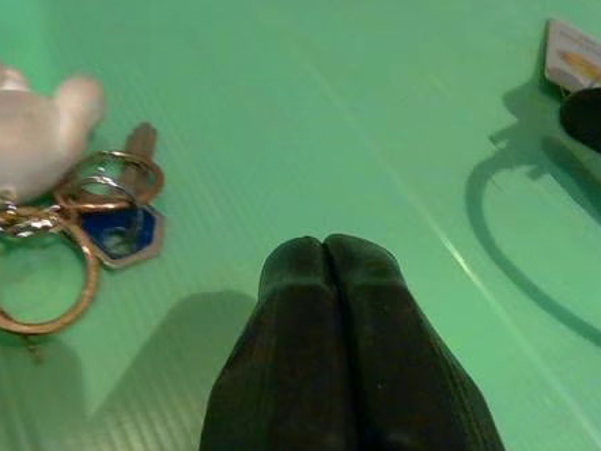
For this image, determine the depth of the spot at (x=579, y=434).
144 millimeters
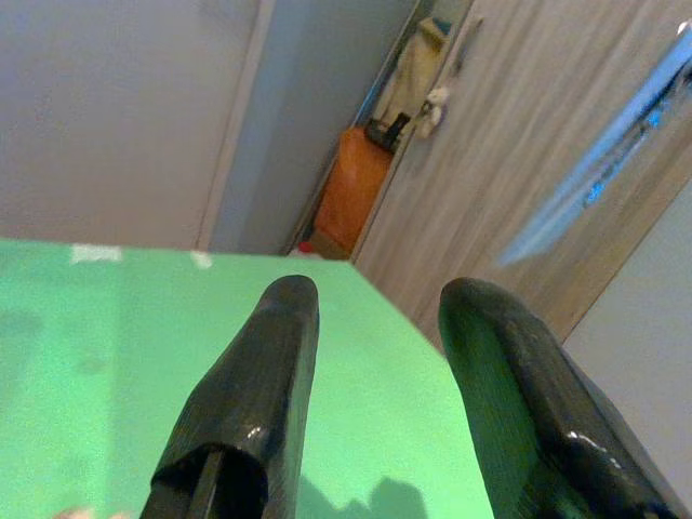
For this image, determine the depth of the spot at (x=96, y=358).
336 millimeters
